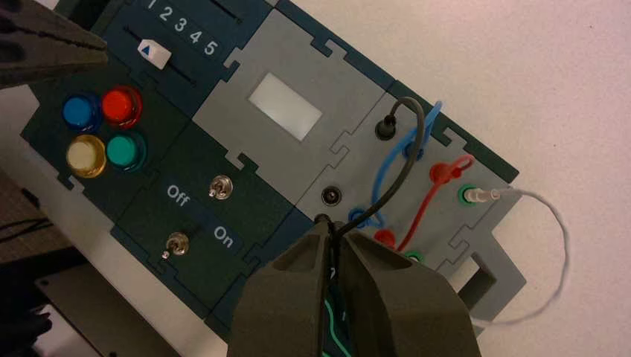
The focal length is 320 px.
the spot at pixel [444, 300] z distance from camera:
7.2 cm.
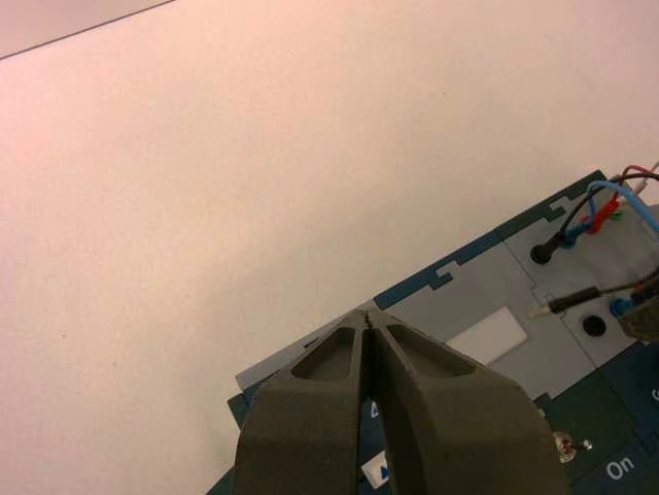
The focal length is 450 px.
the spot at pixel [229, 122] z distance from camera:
44.2 cm.
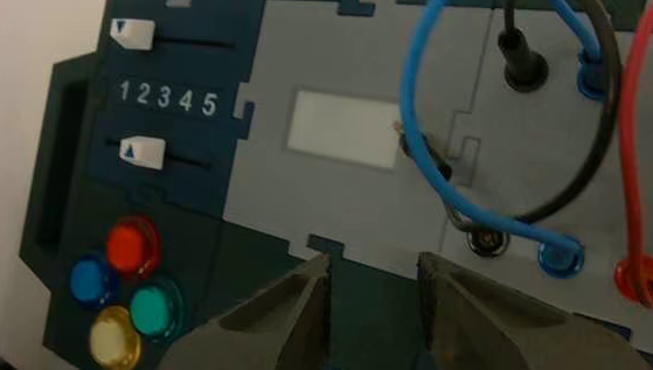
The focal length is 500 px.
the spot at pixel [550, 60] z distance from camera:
16.0 cm.
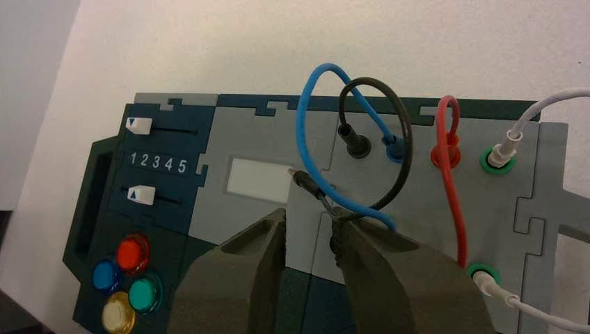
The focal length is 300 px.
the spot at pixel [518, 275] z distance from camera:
13.3 cm.
